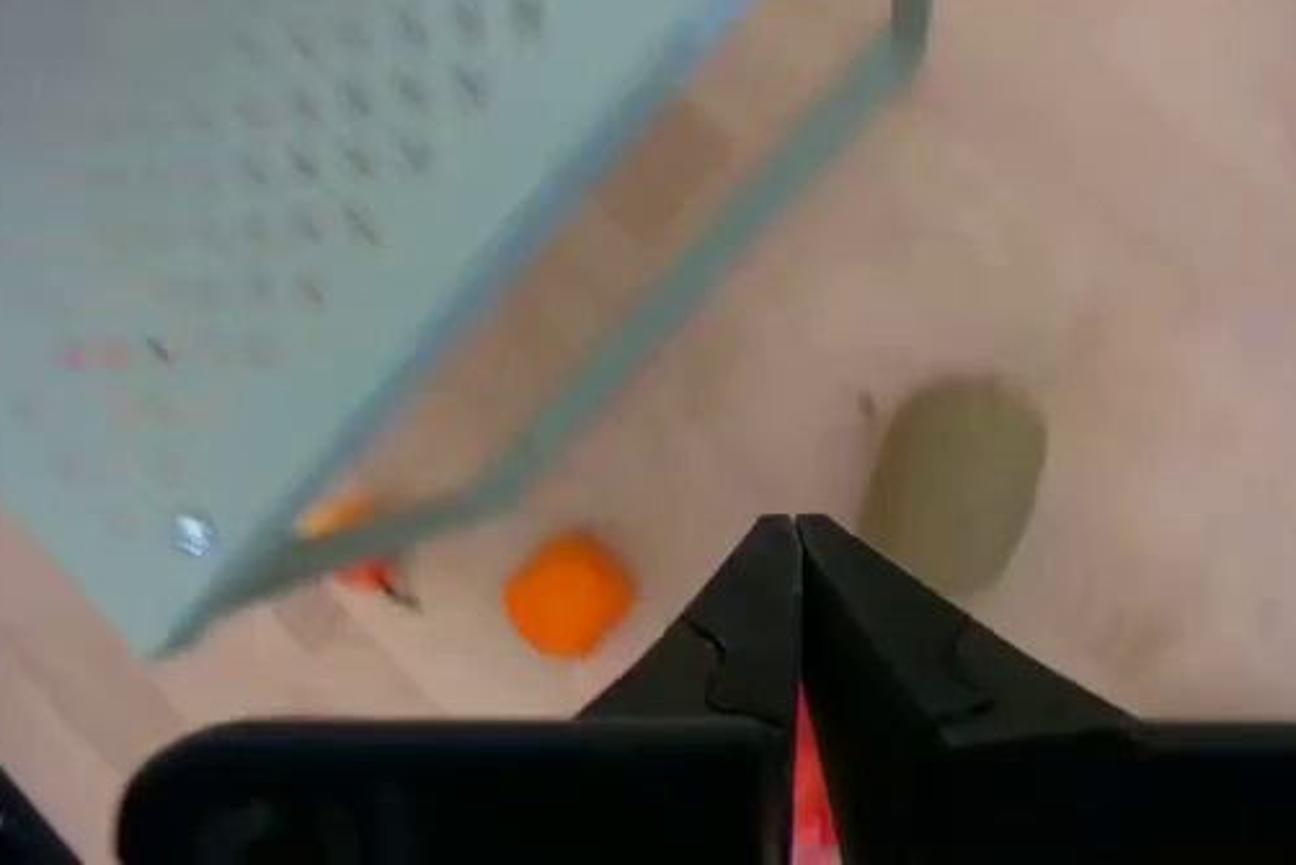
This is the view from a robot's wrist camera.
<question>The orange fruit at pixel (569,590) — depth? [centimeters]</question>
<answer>28.6 cm</answer>
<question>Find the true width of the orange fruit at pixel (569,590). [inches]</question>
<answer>1.6 in</answer>
